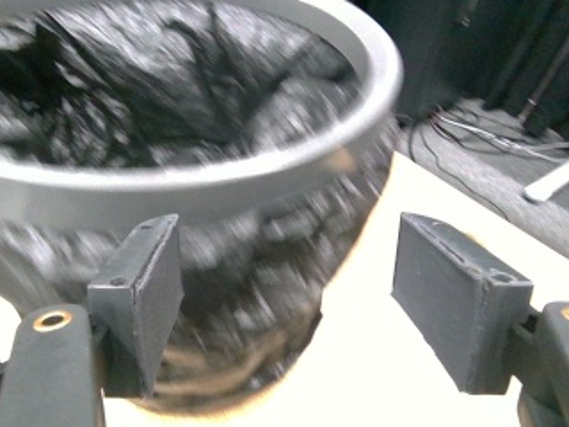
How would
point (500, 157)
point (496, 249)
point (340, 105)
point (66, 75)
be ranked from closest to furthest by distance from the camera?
point (340, 105) → point (66, 75) → point (496, 249) → point (500, 157)

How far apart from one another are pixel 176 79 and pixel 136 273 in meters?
0.243

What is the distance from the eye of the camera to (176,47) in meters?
0.278

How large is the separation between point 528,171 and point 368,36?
75.57 inches

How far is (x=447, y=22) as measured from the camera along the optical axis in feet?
5.056

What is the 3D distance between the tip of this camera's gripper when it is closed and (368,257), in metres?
0.389

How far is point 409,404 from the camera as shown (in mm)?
366

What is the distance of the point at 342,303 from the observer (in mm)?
433

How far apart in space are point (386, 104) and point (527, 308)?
13.2 centimetres

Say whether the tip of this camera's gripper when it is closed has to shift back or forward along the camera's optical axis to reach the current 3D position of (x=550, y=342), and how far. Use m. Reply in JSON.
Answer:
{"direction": "back", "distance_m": 0.048}

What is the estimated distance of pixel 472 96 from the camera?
88.12 inches

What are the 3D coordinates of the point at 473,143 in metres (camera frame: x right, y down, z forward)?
(0.909, -0.340, 1.944)

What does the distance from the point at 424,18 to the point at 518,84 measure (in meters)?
0.848

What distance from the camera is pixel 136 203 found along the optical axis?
0.146m

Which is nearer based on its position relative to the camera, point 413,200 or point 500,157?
point 413,200

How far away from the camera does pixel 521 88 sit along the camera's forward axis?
208.5 centimetres

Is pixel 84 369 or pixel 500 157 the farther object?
pixel 500 157

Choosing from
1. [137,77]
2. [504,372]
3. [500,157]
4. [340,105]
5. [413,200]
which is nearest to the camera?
[504,372]

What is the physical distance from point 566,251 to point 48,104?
1733mm

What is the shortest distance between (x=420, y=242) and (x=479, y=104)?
243.9 cm

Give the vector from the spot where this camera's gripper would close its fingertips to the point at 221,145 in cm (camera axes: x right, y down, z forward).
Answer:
(-5.0, -6.1, 19.3)

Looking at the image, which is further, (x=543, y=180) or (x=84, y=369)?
(x=543, y=180)

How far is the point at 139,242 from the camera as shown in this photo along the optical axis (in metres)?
0.084

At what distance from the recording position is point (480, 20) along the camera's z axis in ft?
5.637

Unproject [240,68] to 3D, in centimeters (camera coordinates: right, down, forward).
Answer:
(-3.3, -10.8, 28.4)

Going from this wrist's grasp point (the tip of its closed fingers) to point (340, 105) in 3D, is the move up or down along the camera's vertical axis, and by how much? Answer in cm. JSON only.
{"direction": "up", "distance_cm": 6.8}

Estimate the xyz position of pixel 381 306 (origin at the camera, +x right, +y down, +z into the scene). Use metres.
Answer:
(0.106, 0.103, 0.437)
